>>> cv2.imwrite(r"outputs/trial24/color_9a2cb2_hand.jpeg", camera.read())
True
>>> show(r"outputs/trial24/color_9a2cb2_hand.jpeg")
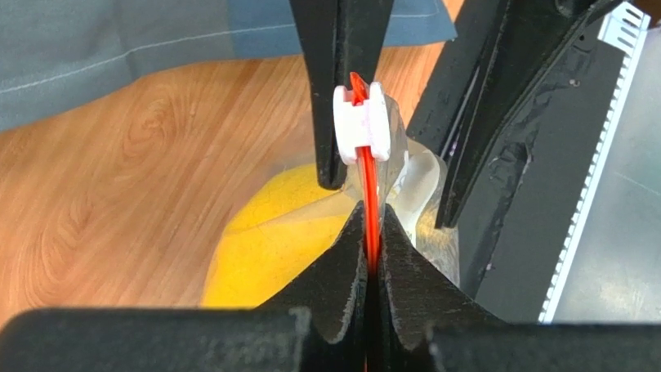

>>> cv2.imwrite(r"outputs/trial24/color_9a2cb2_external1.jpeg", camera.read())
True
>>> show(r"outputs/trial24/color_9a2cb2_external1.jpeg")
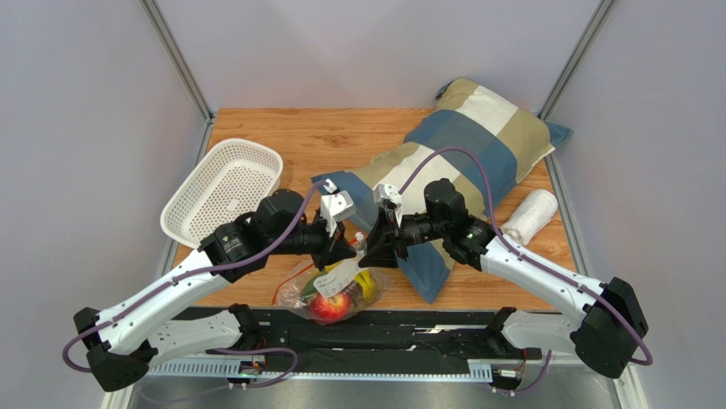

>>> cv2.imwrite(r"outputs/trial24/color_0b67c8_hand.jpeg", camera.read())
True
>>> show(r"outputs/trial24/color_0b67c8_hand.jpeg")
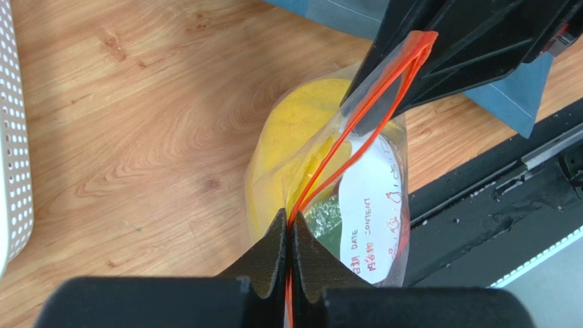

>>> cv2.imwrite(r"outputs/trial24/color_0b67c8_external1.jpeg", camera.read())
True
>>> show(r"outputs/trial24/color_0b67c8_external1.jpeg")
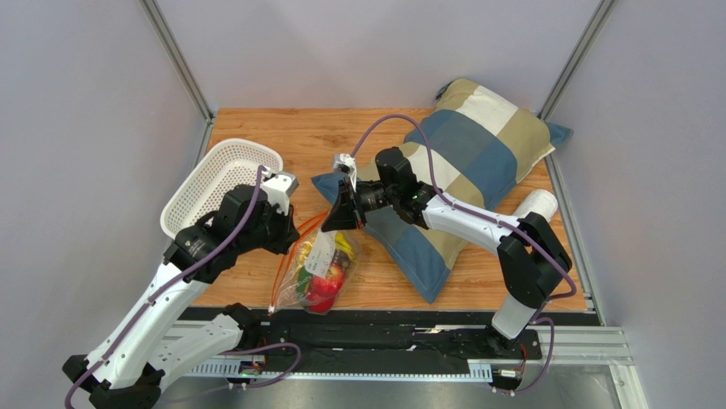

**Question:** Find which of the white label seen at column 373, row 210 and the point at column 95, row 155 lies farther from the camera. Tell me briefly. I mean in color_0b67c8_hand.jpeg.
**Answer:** Probably the point at column 95, row 155.

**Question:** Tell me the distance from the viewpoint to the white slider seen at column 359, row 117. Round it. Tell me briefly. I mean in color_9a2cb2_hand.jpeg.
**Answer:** Around 12 centimeters.

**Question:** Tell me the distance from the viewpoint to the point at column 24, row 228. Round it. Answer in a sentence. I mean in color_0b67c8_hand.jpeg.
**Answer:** That's 30 centimeters.

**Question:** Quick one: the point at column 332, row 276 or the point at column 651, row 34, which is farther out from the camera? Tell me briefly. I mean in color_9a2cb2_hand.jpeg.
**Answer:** the point at column 651, row 34

